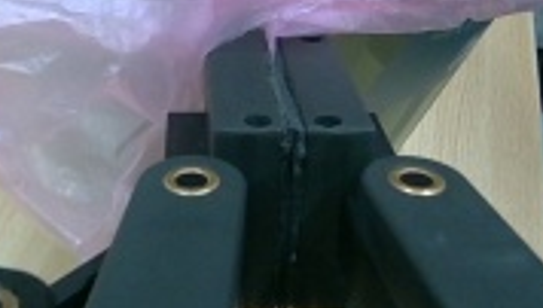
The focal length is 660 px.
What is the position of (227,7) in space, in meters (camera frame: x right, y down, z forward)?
(-0.008, -0.026, 0.114)

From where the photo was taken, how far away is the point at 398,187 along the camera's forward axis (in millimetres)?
77

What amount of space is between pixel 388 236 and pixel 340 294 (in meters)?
0.02

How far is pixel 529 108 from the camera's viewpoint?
292 millimetres

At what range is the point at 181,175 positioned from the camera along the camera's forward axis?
7.7 centimetres

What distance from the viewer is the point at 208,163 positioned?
0.08 metres

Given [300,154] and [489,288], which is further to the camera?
[300,154]

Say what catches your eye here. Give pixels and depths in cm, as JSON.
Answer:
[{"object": "pink bag", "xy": [68, 32], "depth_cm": 11.9}]

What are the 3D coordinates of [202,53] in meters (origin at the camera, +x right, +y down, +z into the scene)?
(-0.012, -0.018, 0.117)

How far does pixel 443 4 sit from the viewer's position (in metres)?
0.12

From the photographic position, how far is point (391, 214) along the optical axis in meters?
0.07

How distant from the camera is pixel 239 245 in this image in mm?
67

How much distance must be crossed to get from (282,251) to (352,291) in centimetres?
1.0

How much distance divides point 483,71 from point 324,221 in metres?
0.23

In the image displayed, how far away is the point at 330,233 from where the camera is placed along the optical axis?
8.9cm

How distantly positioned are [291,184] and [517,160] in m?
0.21
